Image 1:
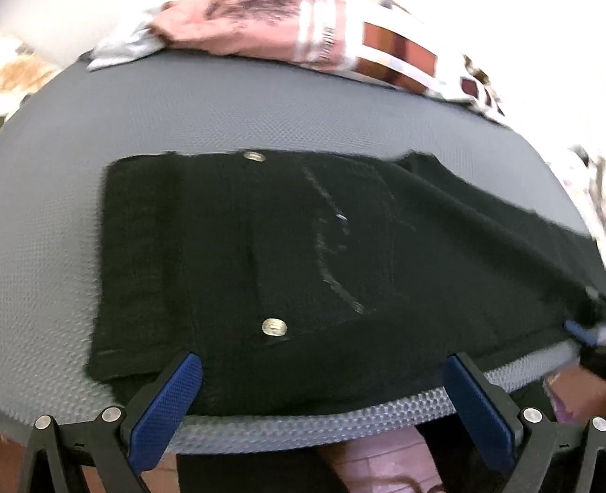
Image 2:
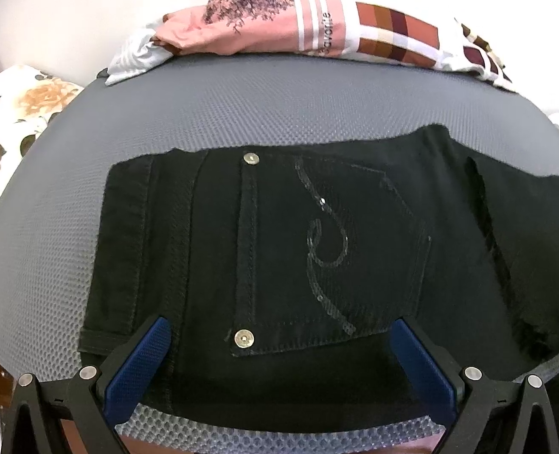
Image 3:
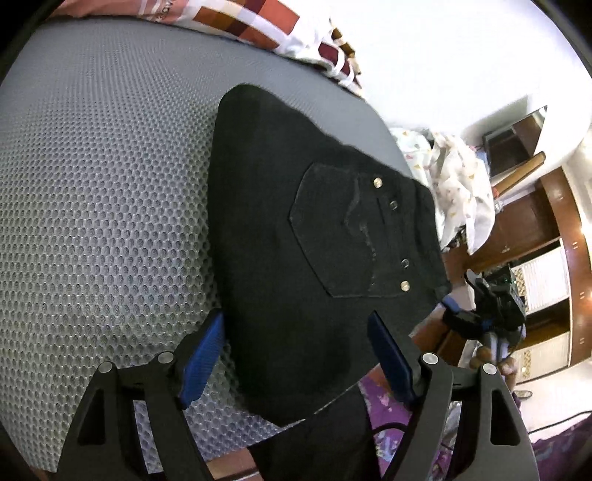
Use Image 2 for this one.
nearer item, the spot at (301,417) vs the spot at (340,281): The spot at (301,417).
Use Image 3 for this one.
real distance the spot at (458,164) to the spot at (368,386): 95.7 centimeters.
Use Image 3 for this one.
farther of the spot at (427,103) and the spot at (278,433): The spot at (427,103).
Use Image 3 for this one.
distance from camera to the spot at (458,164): 73.9 centimeters.
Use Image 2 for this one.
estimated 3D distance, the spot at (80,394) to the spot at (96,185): 23.9 centimeters.
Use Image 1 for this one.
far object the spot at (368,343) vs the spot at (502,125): The spot at (502,125).
